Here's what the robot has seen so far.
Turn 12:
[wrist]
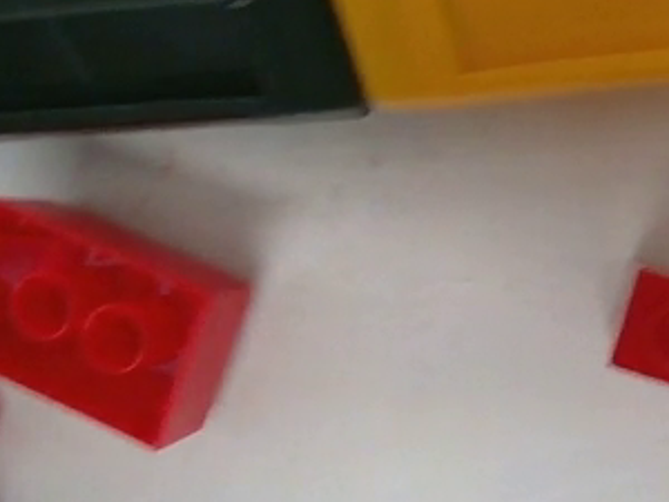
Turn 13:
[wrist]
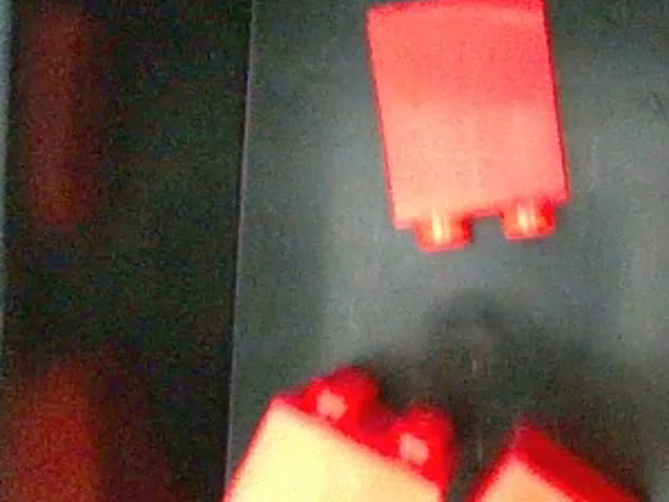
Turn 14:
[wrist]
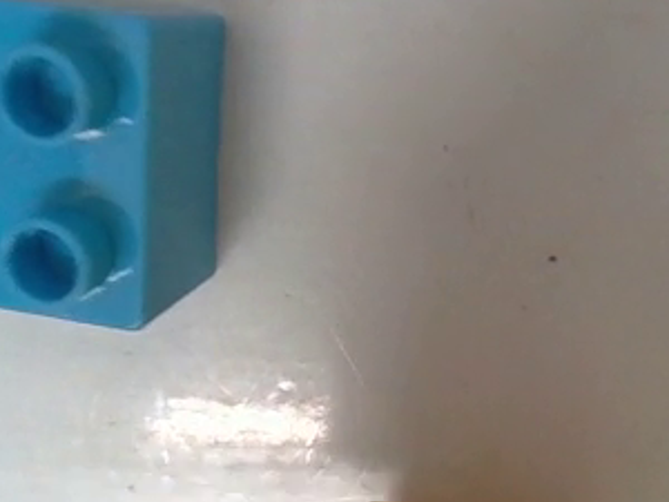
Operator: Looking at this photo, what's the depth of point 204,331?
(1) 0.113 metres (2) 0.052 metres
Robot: 1
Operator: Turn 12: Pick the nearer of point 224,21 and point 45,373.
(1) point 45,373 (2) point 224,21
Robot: 2
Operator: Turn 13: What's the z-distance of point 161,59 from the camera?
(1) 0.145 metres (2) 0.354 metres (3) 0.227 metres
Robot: 1
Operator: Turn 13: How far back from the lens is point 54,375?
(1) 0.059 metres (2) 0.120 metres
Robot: 2
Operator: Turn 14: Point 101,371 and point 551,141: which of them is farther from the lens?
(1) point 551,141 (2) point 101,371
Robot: 2
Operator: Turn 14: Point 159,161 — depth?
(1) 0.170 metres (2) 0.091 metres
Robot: 2
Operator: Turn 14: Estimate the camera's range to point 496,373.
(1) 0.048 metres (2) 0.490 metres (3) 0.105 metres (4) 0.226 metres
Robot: 3
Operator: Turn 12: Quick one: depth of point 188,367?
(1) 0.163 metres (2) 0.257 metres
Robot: 1
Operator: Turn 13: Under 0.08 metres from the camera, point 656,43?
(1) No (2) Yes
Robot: 1
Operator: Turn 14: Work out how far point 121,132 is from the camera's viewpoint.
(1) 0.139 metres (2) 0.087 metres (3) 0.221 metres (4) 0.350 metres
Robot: 2
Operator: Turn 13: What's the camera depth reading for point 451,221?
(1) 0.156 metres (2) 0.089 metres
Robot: 1
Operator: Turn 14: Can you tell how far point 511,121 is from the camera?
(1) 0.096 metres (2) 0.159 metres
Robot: 1
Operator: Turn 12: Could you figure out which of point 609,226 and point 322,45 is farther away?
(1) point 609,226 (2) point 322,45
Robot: 1
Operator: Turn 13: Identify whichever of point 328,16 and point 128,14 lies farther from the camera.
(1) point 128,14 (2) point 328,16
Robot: 2
